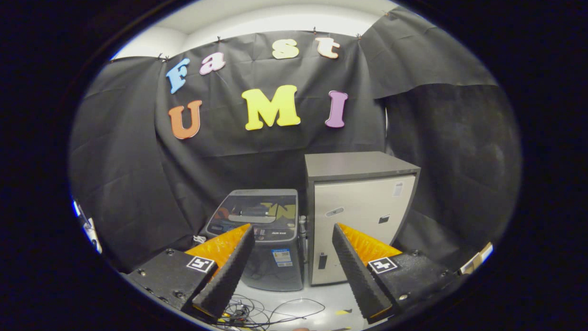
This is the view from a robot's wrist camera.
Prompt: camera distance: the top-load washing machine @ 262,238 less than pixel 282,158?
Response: yes

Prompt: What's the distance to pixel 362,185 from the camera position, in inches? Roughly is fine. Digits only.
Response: 16

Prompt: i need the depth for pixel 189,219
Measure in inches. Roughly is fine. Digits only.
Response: 42

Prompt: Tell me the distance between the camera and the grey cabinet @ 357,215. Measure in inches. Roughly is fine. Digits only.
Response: 17

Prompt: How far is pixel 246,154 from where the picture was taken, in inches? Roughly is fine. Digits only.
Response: 39

